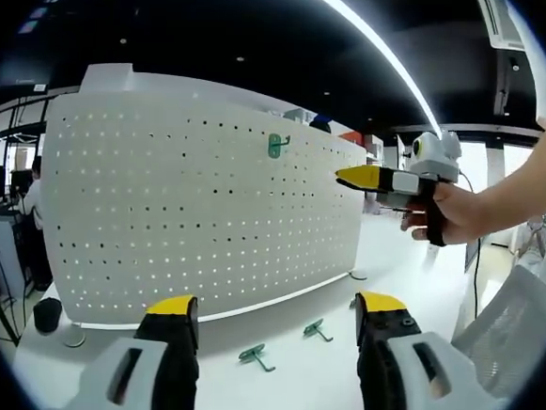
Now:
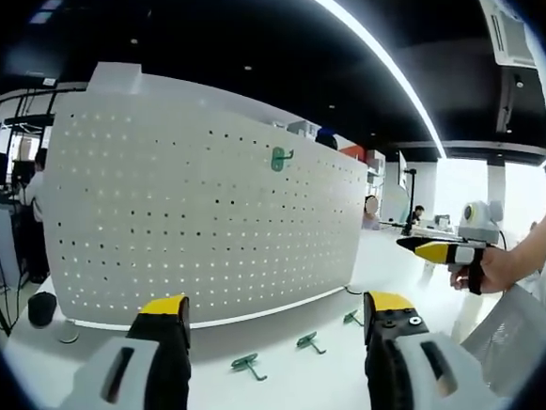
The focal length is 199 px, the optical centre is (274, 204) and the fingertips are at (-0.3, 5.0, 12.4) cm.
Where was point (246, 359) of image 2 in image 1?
[253, 350]
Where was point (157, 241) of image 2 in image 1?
[157, 235]
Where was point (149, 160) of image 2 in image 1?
[145, 155]
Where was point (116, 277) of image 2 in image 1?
[118, 276]
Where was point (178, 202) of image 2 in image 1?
[175, 195]
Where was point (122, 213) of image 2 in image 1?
[120, 211]
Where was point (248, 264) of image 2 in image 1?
[250, 254]
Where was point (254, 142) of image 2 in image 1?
[249, 130]
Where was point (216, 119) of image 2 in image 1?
[210, 110]
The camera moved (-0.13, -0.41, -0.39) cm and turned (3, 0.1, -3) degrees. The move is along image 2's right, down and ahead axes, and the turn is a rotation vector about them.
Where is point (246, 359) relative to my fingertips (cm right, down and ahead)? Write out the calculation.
In image 1: (253, 350)
Lens distortion: too large to triangulate
Depth ≈ 22.2 cm
Right of the camera ≈ -4.1 cm
Down from the camera ≈ 22.3 cm
Offset = (right, down, depth) - fingertips = (-4.1, 22.3, 22.2) - (-0.3, 5.0, 12.4) = (-3.8, 17.3, 9.8) cm
Between the fingers? no
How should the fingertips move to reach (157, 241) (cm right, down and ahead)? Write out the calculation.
In image 1: (157, 235)
Lens distortion: too large to triangulate
Depth ≈ 25.0 cm
Right of the camera ≈ -17.0 cm
Down from the camera ≈ 5.3 cm
Offset = (right, down, depth) - fingertips = (-17.0, 5.3, 25.0) - (-0.3, 5.0, 12.4) = (-16.7, 0.3, 12.6) cm
Between the fingers? no
